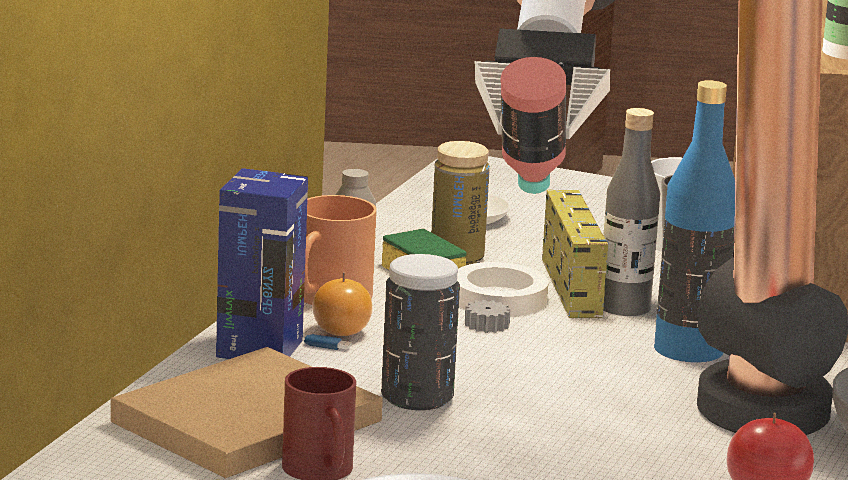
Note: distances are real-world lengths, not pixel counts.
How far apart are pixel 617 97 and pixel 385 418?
12.183 ft

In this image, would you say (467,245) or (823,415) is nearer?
(823,415)

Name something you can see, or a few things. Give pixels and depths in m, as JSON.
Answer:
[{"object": "box", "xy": [224, 412], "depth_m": 2.495}, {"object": "gear", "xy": [487, 316], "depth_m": 2.791}]

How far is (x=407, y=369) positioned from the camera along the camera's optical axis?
8.431 feet

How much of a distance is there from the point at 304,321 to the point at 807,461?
2.131 feet

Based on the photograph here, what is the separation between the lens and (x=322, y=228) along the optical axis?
2817 millimetres

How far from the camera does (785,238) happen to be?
2514 millimetres

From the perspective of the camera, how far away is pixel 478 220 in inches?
117.16

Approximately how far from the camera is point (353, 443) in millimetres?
2438

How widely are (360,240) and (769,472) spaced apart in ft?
2.08

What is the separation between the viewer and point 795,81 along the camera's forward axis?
8.043 ft

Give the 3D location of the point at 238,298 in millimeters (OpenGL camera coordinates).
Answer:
(-194, -61, -2666)

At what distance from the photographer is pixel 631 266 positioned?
284.6 centimetres

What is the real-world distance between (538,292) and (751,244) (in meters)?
0.39

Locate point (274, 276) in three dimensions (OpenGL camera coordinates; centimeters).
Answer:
(-15.6, -3.8, -264.8)

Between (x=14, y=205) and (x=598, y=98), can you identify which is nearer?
(x=598, y=98)

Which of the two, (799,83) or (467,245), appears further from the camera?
(467,245)

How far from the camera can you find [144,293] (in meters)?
3.05
